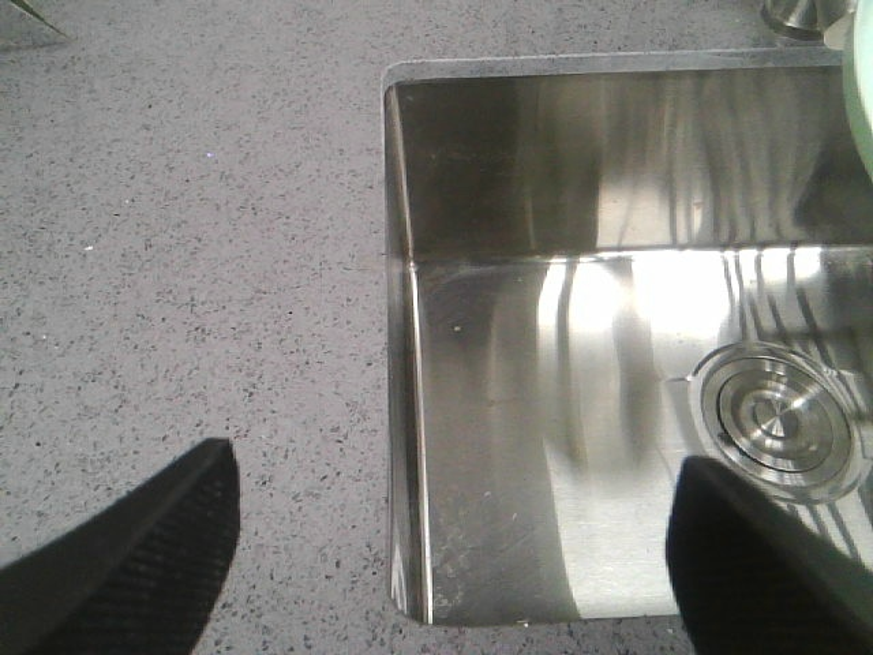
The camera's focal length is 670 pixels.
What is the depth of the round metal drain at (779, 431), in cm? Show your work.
Physical span ~ 12.6 cm
Edges: (746, 345), (802, 489)
Span in the image = sqrt((802 - 746)**2 + (489 - 345)**2) = 155 px
Depth = focal length * physical span / span in the image = 670 * 12.6 / 155 = 54.5 cm
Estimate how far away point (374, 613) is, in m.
0.252
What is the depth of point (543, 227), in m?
0.596
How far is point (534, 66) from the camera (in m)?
0.445
